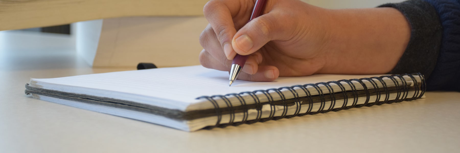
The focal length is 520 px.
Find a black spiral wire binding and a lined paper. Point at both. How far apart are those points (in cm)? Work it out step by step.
Black spiral wire binding: pixel (322, 99), depth ≈ 36.3 cm
Lined paper: pixel (171, 82), depth ≈ 38.9 cm
Gap across the image ≈ 10.8 cm
Depth gap = 38.9 - 36.3 = 2.6 cm
Distance = sqrt(gap across the image^2 + depth gap^2) = sqrt(10.8^2 + 2.6^2) = 11.1 cm
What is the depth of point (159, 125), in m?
0.324
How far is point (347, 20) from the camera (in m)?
0.484
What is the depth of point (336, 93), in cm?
37.7
